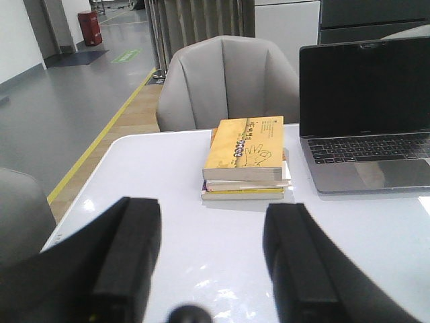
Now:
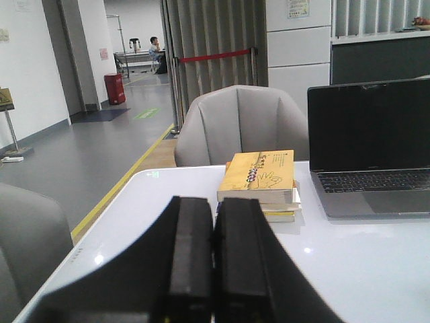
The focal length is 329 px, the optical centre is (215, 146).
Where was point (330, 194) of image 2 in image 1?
[320, 165]
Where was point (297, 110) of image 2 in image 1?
[287, 64]
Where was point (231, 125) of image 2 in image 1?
[216, 81]
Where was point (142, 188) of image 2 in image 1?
[122, 159]
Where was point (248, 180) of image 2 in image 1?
[236, 154]
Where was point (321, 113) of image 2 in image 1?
[314, 75]
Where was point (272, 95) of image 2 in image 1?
[260, 47]
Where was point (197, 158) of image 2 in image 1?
[180, 120]
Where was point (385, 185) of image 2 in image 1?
[377, 153]
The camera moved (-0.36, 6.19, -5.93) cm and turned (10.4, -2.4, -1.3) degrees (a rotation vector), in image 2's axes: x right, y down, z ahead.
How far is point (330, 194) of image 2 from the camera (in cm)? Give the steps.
In image 1: (320, 165)
Lens distortion: small
Without the rotation = (320, 165) rotated by (-10.4, 2.4, 1.3) degrees = (338, 230)
Shift in y = 230 − 194 = 36 px
Pixels from centre = 230 − 146 = 84 px
Depth = (focal length × move down − pixels from centre × move ahead) ÷ shift = (329 × 6.19 − 84 × (-5.93)) ÷ 36 = (2036.51 − (-498.12)) ÷ 36 = 2534.63 ÷ 36 = 70.4 cm
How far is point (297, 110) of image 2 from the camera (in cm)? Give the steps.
In image 1: (287, 64)
Lens distortion: small
Without the rotation = (287, 64) rotated by (-10.4, 2.4, 1.3) degrees = (301, 127)
Shift in y = 127 − 110 = 17 px
Pixels from centre = 127 − 146 = -19 px
Depth = (focal length × move down − pixels from centre × move ahead) ÷ shift = (329 × 6.19 − (-19) × (-5.93)) ÷ 17 = (2036.51 − 112.67) ÷ 17 = 1923.84 ÷ 17 = 113.2 cm
